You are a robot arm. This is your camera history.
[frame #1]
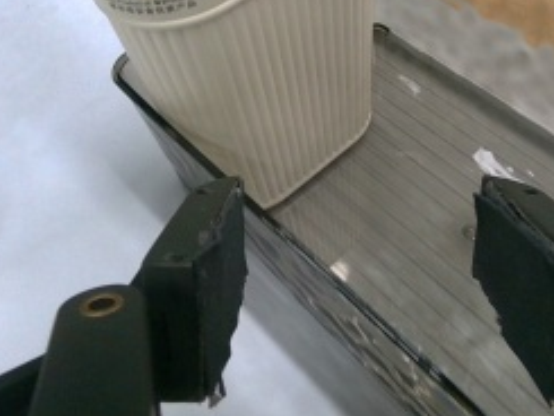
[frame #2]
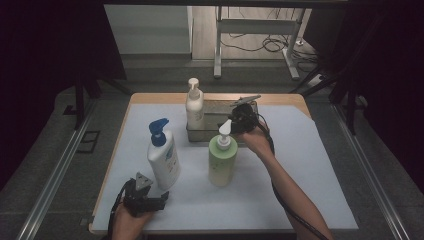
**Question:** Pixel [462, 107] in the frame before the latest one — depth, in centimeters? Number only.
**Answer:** 25.0

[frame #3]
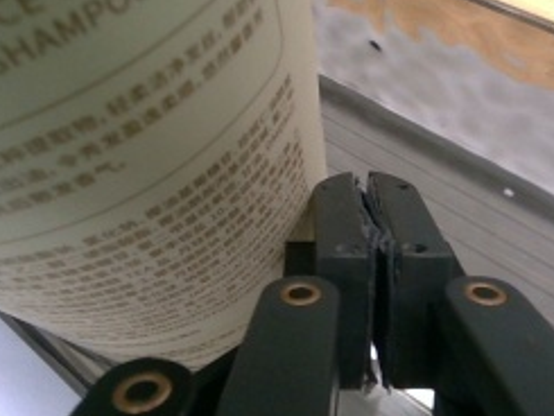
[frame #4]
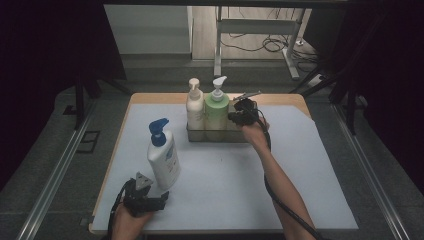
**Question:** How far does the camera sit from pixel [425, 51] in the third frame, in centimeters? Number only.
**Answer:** 17.8

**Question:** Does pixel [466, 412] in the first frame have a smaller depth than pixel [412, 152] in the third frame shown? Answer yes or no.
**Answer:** Yes

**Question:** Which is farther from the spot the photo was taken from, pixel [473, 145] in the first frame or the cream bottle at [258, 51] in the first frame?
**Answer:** pixel [473, 145] in the first frame

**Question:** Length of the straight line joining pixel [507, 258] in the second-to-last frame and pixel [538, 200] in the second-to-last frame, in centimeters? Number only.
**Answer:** 3.0

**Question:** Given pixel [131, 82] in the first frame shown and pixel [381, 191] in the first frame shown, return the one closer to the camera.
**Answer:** pixel [131, 82] in the first frame shown

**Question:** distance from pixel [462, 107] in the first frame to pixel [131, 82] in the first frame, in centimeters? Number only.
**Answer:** 16.4

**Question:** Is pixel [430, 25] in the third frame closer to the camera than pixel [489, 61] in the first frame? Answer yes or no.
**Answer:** Yes

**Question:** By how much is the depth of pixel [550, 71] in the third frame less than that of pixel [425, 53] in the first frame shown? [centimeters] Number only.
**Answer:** 12.1

